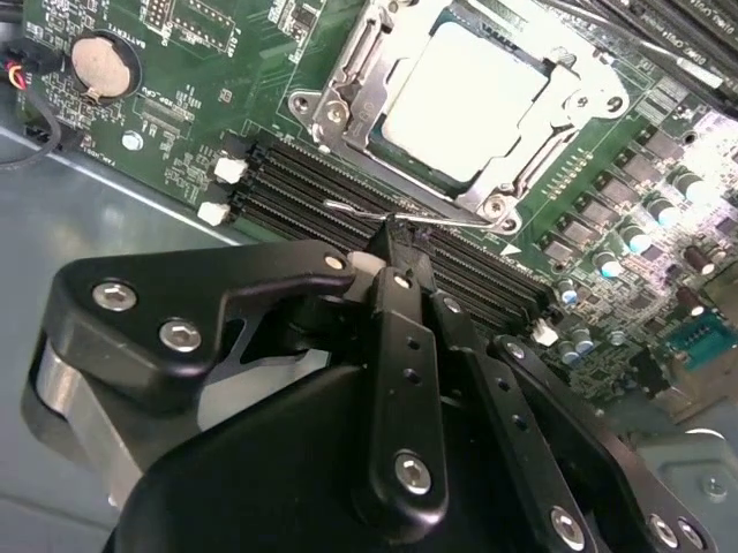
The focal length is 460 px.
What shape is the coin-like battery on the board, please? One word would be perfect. Round
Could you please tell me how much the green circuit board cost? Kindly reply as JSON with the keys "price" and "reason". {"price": null, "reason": "The photo can't show what the board cost."}
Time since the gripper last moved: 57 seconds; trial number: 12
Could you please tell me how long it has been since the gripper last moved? 57 seconds
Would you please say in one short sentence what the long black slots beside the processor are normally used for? They normally hold a computer's memory modules.
Estimate the real-world distance between the spot seen at (537, 144) and the spot at (202, 220). about 135mm
